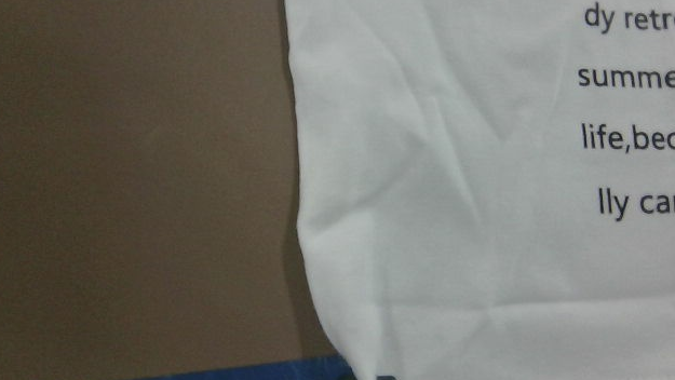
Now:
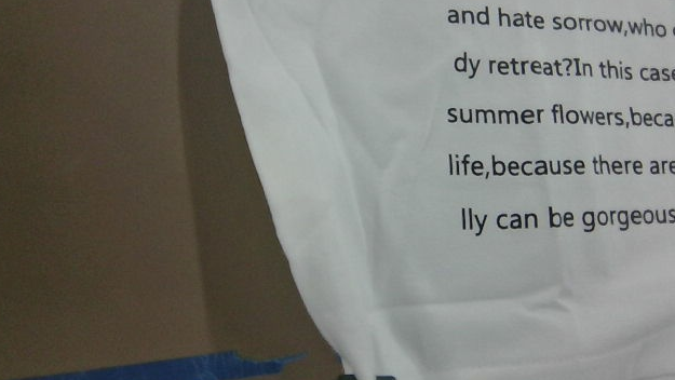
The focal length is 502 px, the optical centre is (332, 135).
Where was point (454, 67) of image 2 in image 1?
[584, 20]
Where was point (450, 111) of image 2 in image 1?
[582, 73]
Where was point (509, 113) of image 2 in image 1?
[650, 76]
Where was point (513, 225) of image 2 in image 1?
[660, 208]
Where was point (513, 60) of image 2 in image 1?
[653, 13]
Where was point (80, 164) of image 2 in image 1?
[158, 135]
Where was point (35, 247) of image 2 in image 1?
[109, 231]
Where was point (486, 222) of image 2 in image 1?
[628, 206]
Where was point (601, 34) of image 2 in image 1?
out of view
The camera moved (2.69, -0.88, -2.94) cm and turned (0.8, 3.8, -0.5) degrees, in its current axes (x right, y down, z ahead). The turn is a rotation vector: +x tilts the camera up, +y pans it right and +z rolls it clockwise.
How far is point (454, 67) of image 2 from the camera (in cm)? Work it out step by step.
Same point in image 1: (584, 20)
Lens distortion: small
Corrected for the turn = (584, 20) rotated by (-0.8, -3.8, 0.5) degrees = (544, 33)
Parallax in x = 544 - 454 = 90 px
Pixels from centre = 544 - 332 = 212 px
Depth = (focal length · move right - pixels from centre · move ahead) / parallax = (502 · 2.69 - 212 · (-2.94)) / 90 = (1350.38 - (-623.28)) / 90 = 1973.66 / 90 = 21.9 cm
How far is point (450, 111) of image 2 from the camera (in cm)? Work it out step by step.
Same point in image 1: (582, 73)
Lens distortion: small
Corrected for the turn = (582, 73) rotated by (-0.8, -3.8, 0.5) degrees = (542, 84)
Parallax in x = 542 - 450 = 92 px
Pixels from centre = 542 - 332 = 210 px
Depth = (focal length · move right - pixels from centre · move ahead) / parallax = (502 · 2.69 - 210 · (-2.94)) / 92 = (1350.38 - (-617.4)) / 92 = 1967.78 / 92 = 21.4 cm
